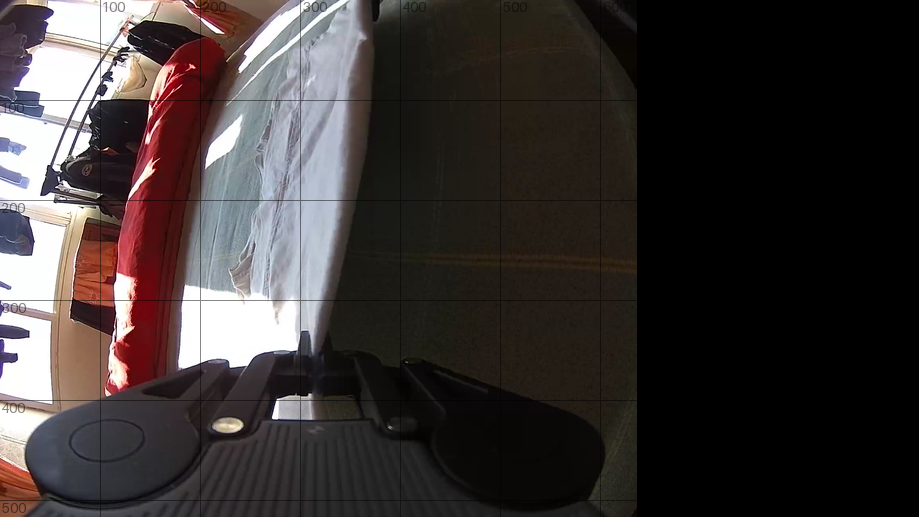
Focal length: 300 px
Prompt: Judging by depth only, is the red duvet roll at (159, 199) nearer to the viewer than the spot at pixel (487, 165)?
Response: Nope

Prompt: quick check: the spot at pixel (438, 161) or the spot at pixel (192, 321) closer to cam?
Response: spot at pixel (438, 161)

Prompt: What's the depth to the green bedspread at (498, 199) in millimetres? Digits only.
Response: 145

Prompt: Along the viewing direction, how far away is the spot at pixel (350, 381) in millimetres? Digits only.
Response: 98

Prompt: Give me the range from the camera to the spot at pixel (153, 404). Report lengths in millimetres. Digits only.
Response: 63

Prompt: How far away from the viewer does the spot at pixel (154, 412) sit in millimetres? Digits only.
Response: 60

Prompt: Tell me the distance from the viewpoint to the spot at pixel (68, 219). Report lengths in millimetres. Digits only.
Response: 1705

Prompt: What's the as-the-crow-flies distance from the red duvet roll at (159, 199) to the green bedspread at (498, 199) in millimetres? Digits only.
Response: 755

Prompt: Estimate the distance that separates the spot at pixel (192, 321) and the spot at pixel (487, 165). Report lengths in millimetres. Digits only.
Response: 535

